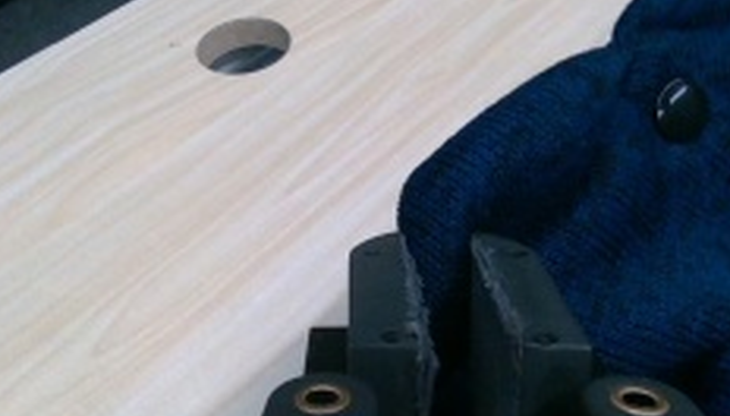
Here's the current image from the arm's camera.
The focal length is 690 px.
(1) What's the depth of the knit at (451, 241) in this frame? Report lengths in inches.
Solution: Roughly 3.7 inches
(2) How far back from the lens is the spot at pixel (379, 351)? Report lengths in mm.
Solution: Roughly 76 millimeters
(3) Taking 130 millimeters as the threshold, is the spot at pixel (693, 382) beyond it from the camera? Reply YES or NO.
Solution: NO
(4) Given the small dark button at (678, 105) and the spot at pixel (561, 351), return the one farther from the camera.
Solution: The small dark button at (678, 105)
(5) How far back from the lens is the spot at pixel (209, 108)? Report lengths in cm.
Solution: Roughly 33.5 centimeters
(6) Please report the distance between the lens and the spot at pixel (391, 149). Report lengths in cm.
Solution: Roughly 30.9 centimeters
